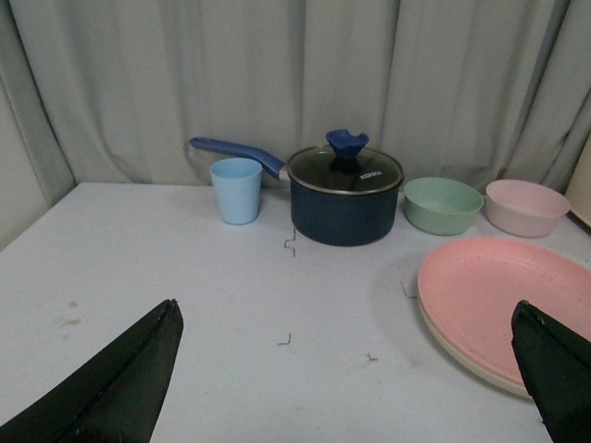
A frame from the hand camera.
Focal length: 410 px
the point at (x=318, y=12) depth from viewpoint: 0.537 m
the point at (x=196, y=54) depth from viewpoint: 0.591 m
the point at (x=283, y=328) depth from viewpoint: 0.448 m
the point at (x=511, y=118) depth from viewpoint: 0.603 m
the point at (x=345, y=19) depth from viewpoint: 0.541 m
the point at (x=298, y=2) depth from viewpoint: 0.545 m
